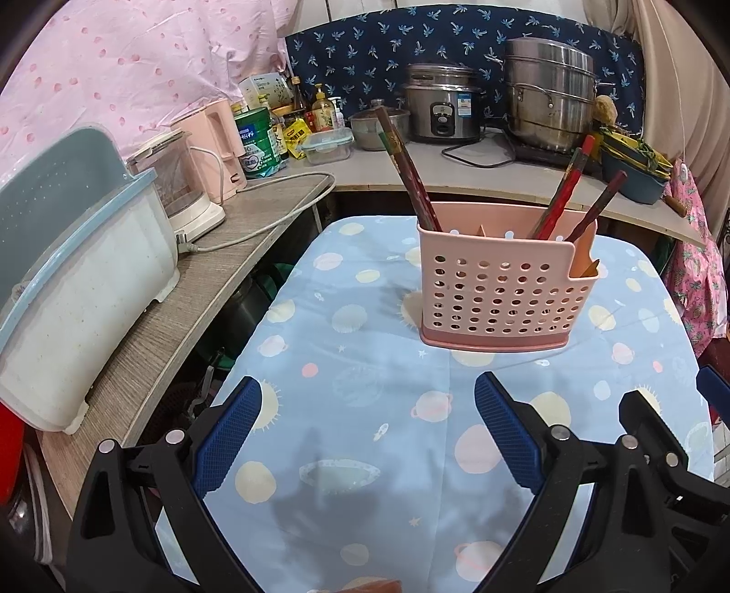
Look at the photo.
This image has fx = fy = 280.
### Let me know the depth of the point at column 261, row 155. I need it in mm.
692mm.

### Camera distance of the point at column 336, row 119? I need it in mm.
I'd estimate 883mm.

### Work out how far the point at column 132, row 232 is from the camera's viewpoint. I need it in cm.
Approximately 26.1cm.

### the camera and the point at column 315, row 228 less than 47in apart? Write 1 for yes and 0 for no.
1

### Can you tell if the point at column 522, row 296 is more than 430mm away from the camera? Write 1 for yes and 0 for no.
0

